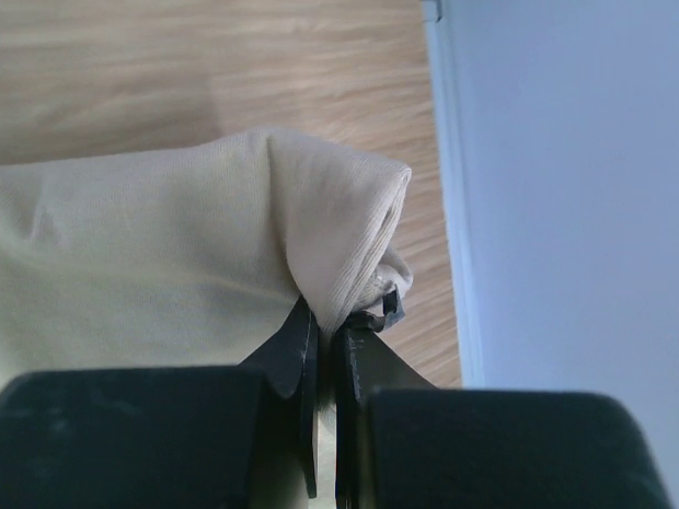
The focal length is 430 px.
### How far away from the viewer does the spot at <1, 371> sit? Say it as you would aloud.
Thirteen centimetres

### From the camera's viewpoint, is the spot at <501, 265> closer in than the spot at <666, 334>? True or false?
False

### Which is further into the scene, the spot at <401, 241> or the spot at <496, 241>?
The spot at <496, 241>

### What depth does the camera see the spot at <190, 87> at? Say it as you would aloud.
Sixteen centimetres

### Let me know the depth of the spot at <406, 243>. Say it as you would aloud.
Twenty-two centimetres

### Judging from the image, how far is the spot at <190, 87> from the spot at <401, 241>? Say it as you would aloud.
Twelve centimetres

